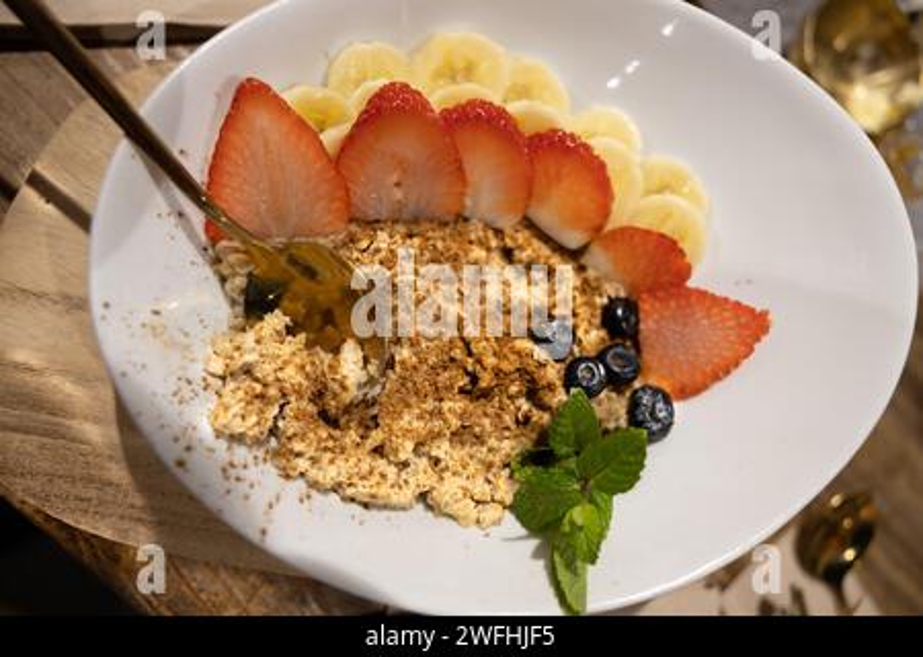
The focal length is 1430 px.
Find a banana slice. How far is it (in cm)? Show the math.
Location: (460, 62)
Edges: (411, 60), (507, 66)
Span in the image = sqrt((507 - 411)^2 + (66 - 60)^2) = 96 px
Actual span: about 3.0 cm
Depth = focal length * actual span / span in the image = 1430 * 3.0 / 96 = 44.7 cm
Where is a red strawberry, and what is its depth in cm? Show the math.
Location: (275, 169)
Edges: (232, 101), (316, 235)
Span in the image = sqrt((316 - 232)^2 + (235 - 101)^2) = 158 px
Actual span: about 4.5 cm
Depth = focal length * actual span / span in the image = 1430 * 4.5 / 158 = 40.7 cm
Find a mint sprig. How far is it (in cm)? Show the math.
Location: (575, 491)
Edges: (563, 606), (585, 395)
Span in the image = sqrt((585 - 563)^2 + (606 - 395)^2) = 212 px
Actual span: about 6.0 cm
Depth = focal length * actual span / span in the image = 1430 * 6.0 / 212 = 40.5 cm
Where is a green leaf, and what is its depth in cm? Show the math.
Location: (569, 577)
Edges: (560, 538), (577, 612)
Span in the image = sqrt((577 - 560)^2 + (612 - 538)^2) = 76 px
Actual span: about 2.1 cm
Depth = focal length * actual span / span in the image = 1430 * 2.1 / 76 = 39.5 cm
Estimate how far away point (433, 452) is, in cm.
40.7
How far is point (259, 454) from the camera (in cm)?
40.4
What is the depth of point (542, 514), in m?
0.402
